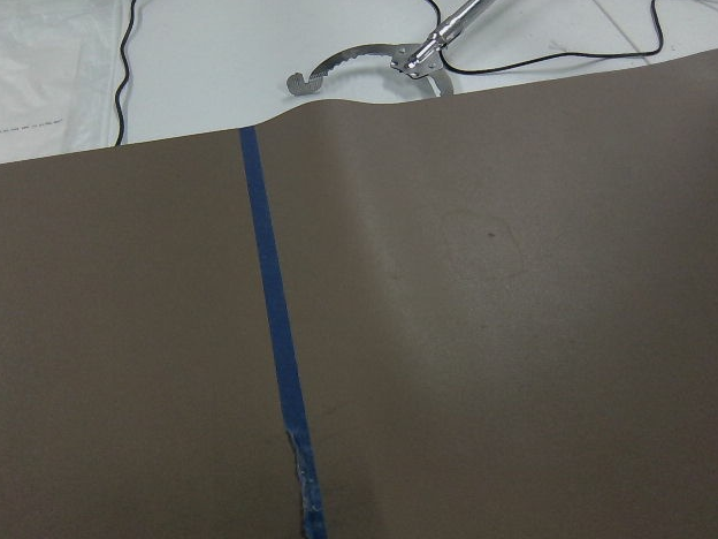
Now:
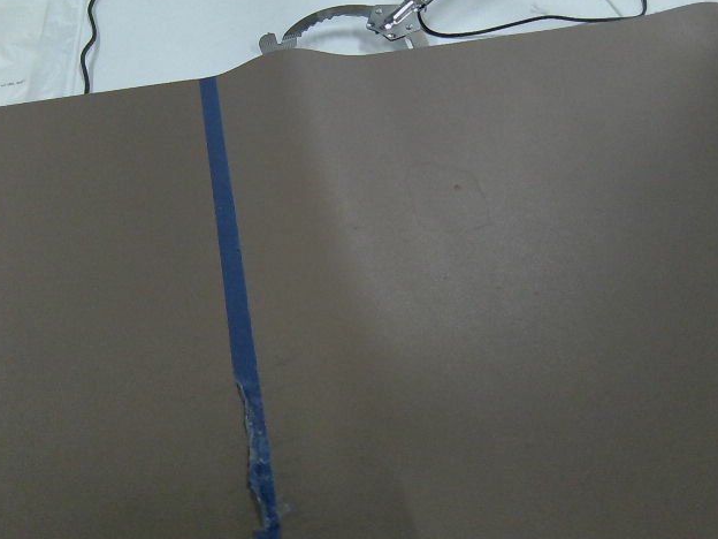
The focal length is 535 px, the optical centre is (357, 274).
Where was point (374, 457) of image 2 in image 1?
[421, 505]
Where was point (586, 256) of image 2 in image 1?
[618, 304]
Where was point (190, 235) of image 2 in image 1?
[237, 284]
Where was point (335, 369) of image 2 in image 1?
[380, 417]
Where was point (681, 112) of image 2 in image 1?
[705, 158]
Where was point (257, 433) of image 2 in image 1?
[308, 481]
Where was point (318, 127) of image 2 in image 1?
[354, 176]
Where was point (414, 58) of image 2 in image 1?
[443, 105]
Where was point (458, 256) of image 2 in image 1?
[494, 304]
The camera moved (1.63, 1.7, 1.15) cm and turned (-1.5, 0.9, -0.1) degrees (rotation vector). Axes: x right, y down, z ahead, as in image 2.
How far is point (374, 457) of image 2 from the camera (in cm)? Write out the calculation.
Match in image 1: (421, 505)
Lens distortion: small
Corrected for the turn = (421, 505) rotated by (1.5, -0.9, 0.1) degrees = (411, 488)
Parallax in x = 411 - 374 = 37 px
Pixels from centre = 411 - 357 = 54 px
Depth = (focal length * move right - pixels from centre * move ahead) / parallax = (535 * 1.63 - 54 * 1.15) / 37 = (872.05 - 62.1) / 37 = 809.95 / 37 = 21.9 cm
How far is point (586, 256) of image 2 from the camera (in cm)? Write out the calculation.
Match in image 1: (618, 304)
Lens distortion: small
Corrected for the turn = (618, 304) rotated by (1.5, -0.9, 0.1) degrees = (607, 290)
Parallax in y = 290 - 256 = 34 px
Pixels from centre = 290 - 274 = 16 px
Depth = (focal length * move down - pixels from centre * move ahead) / parallax = (535 * 1.7 - 16 * 1.15) / 34 = (909.5 - 18.4) / 34 = 891.1 / 34 = 26.2 cm
